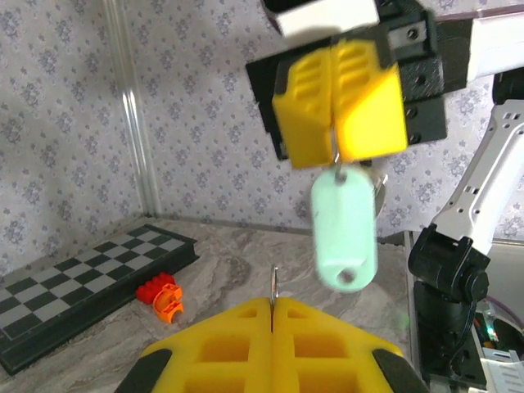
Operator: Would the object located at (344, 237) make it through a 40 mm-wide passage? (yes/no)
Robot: yes
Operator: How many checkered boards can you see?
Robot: Just one
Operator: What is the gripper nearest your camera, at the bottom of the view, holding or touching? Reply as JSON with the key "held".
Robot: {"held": "a thin metal object"}
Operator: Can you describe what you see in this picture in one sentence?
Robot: Two yellow-fingered grippers work over a marbled surface, one of them on another robot arm with a mint green tag hanging from it, with a checkered board and small red and orange pieces nearby and floral wallpaper behind.
